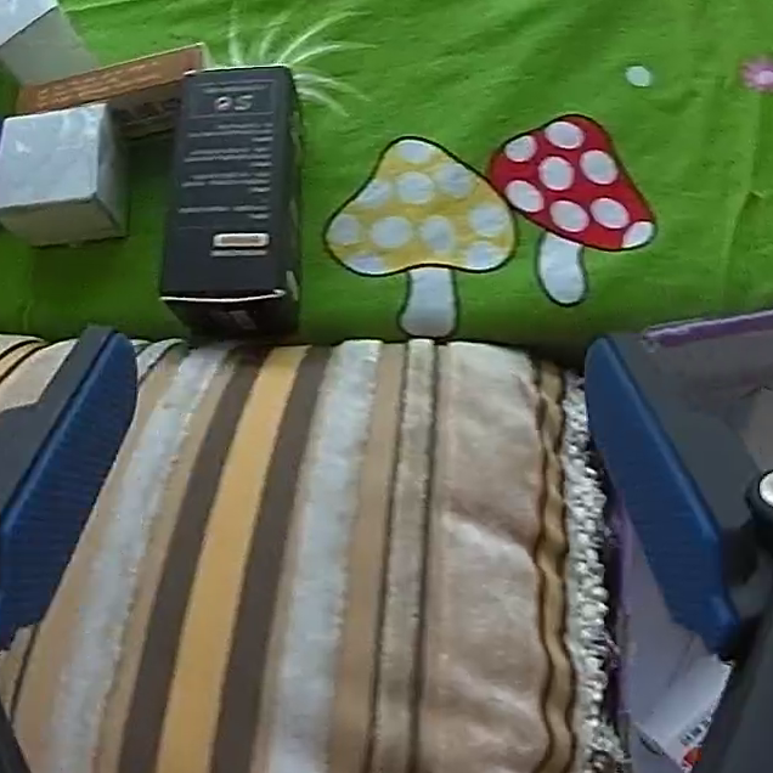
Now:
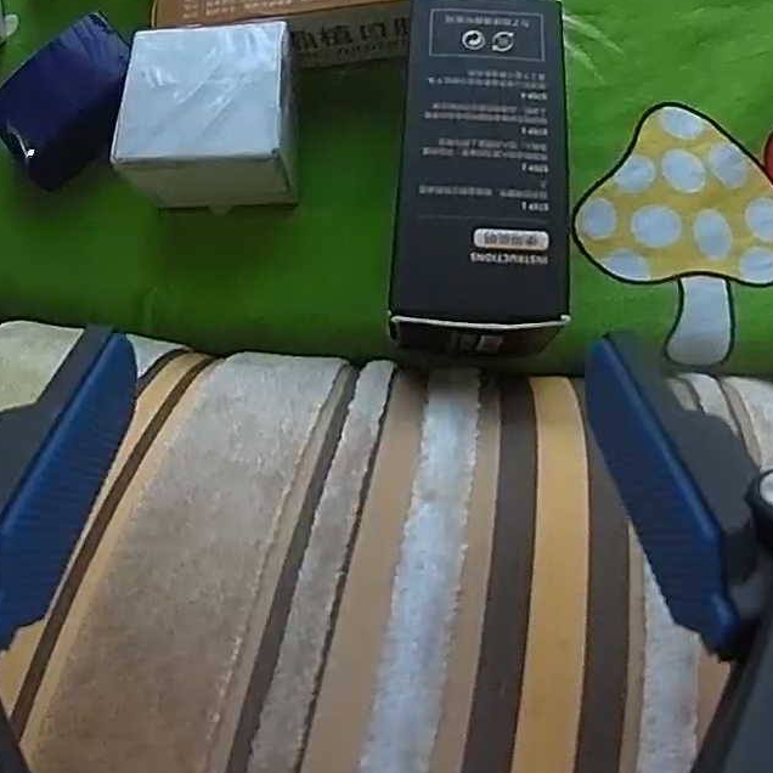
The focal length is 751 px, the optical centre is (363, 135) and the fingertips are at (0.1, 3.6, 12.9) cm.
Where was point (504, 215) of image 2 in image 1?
[236, 223]
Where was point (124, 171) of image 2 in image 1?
out of view
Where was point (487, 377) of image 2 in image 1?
[242, 346]
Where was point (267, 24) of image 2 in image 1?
[92, 106]
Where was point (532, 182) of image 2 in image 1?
[258, 200]
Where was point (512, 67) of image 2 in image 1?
[249, 120]
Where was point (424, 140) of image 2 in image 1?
[184, 177]
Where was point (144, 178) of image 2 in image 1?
[13, 222]
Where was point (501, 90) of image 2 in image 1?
[240, 137]
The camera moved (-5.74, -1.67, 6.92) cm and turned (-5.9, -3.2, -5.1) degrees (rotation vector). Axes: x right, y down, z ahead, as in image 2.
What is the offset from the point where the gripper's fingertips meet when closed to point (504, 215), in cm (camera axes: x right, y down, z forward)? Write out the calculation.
Match in image 1: (236, 223)
Lens distortion: small
With the camera's turn undone = (236, 223) rotated by (5.9, 3.2, 5.1) degrees = (276, 135)
Disparity in x = 276 - 504 = -228 px
Pixels from centre = 276 - 363 = -87 px
Depth = (focal length · move right - pixels from centre · move ahead) / disparity = (751 · (-5.74) - (-87) · 6.92) / (-228) = (-4310.74 - (-602.04)) / (-228) = -3708.7 / (-228) = 16.3 cm
Right of the camera = (x - centre x) · depth / focal length = (504 - 363) · 16.3 / 751 = 3.1 cm
Down from the camera = (y - centre y) · depth / focal length = (215 - 135) · 16.3 / 751 = 1.7 cm
From the fingertips = (right, down, depth) - fingertips = (3.1, 1.7, 16.3) - (0.1, 3.6, 12.9) = (3.0, -1.9, 3.4) cm
Would closing now pinch that exact spot? no
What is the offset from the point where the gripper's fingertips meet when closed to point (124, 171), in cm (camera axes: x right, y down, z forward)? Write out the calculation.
Match in image 1: out of view, so can't triangulate
Depth by eye ≈ 18.7 cm
Right of the camera ≈ -6.2 cm
Down from the camera ≈ 0.9 cm
From the fingertips = (right, down, depth) - fingertips = (-6.2, 0.9, 18.7) - (0.1, 3.6, 12.9) = (-6.3, -2.7, 5.8) cm
Would closing now pinch that exact spot? no
